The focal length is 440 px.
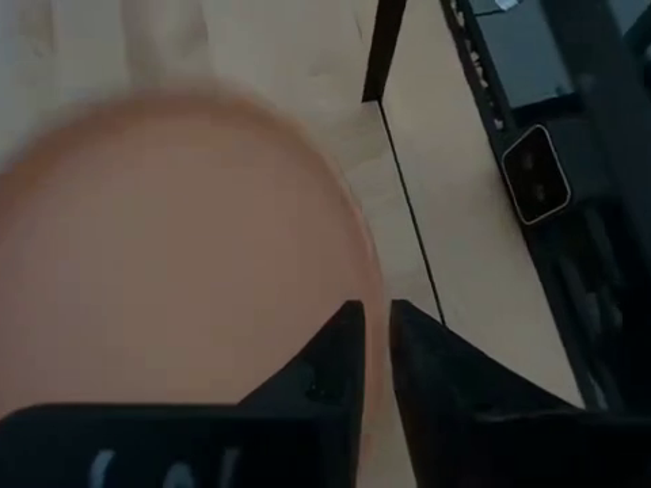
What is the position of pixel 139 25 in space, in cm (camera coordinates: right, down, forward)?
(-11.0, -12.9, 26.2)

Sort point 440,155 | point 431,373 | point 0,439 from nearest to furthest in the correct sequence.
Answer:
point 0,439 < point 431,373 < point 440,155

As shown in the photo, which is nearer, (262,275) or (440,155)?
(262,275)

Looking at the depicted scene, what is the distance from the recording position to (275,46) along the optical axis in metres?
0.261

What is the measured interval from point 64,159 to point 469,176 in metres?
0.204

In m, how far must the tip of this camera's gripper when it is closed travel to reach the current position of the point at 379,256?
0.119

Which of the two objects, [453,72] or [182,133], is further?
[453,72]

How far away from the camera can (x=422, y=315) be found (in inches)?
3.71

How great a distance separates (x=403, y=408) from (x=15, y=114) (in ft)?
0.870

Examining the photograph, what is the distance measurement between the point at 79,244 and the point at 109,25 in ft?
0.471

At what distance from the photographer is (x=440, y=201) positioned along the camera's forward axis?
240 mm

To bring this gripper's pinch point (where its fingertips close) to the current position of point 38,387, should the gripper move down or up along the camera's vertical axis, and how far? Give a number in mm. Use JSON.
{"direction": "down", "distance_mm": 40}

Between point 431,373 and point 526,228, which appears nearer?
point 431,373

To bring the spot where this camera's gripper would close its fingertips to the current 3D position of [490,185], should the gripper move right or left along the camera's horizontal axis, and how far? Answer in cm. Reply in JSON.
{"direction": "right", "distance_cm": 7.7}

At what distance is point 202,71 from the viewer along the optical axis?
0.255 metres

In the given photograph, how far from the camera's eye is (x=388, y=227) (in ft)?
0.765

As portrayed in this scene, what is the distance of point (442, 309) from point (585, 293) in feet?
0.254

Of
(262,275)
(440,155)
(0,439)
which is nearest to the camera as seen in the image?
(0,439)

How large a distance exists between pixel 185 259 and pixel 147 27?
15.5cm

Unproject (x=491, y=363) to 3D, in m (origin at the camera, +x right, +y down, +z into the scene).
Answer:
(0.027, 0.020, 0.071)

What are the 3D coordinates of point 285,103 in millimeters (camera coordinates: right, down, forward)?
(-23, -80, 251)

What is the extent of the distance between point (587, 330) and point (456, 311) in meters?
0.070

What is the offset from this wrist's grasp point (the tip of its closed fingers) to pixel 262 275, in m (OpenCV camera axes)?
(-0.043, -0.006, 0.088)

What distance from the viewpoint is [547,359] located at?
21.8 cm

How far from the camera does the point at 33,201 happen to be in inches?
7.96

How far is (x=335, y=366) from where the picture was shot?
7.0 cm

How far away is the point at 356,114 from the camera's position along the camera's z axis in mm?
252
